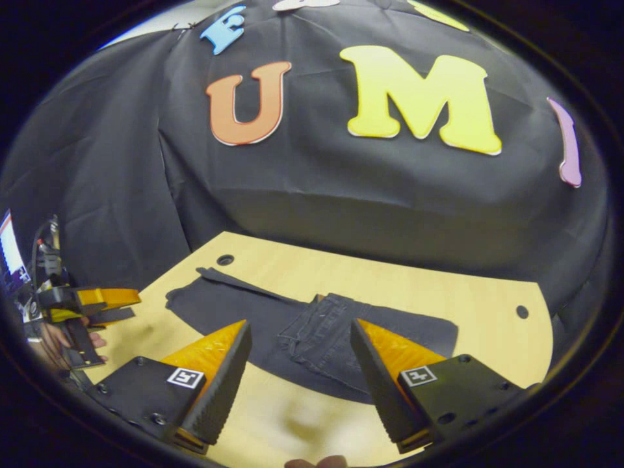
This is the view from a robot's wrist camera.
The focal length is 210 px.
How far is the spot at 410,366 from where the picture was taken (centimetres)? The depth is 7.6 centimetres.
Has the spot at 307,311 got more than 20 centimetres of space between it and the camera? yes
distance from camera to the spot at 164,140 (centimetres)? Maybe 60.0 centimetres.
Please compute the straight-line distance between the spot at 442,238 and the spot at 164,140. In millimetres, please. They're about 1023 millimetres apart.
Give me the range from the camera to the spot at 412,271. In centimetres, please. About 51.3 centimetres from the camera.
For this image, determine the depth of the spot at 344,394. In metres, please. I'd say 0.215 metres.
